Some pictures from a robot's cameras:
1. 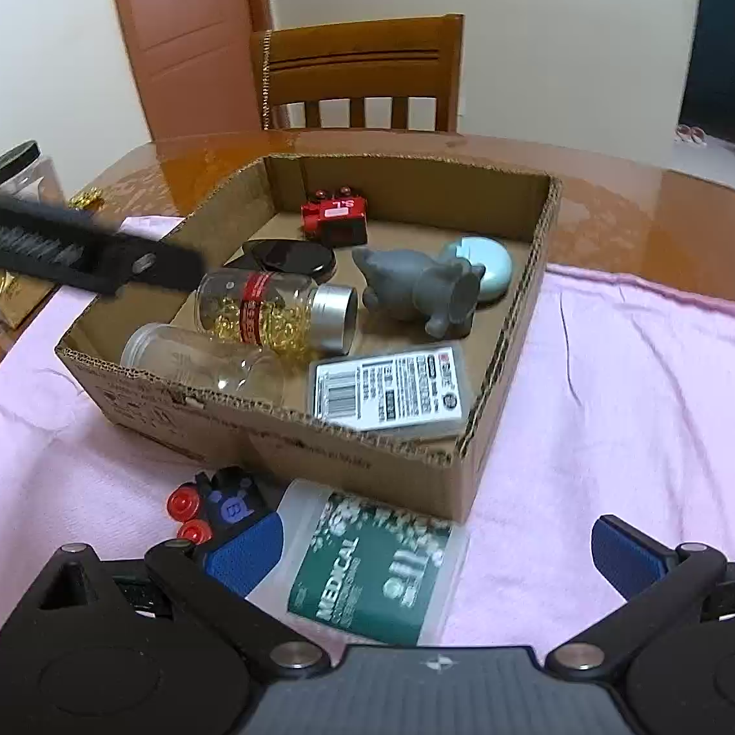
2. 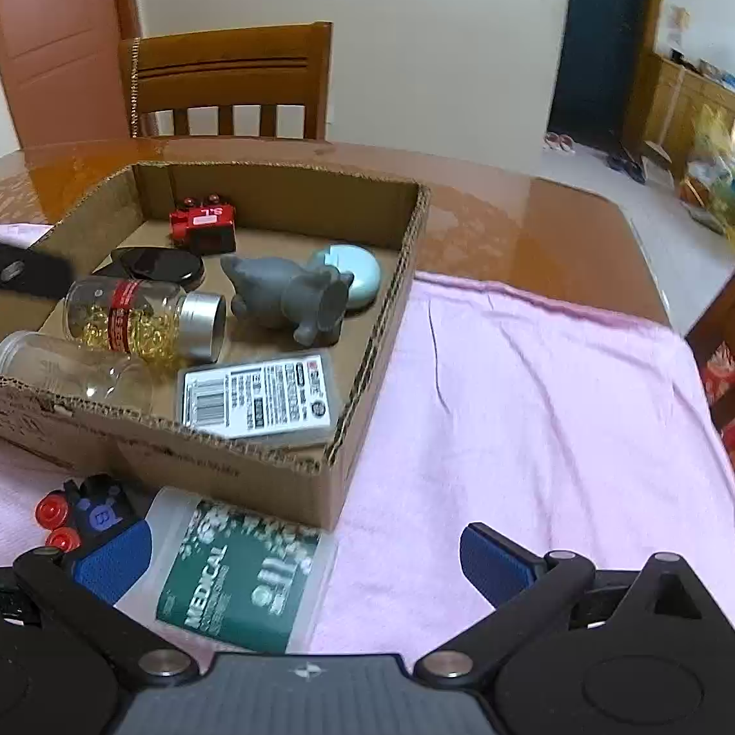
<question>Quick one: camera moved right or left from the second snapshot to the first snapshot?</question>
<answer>left</answer>
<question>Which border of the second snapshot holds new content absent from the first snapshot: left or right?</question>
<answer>right</answer>
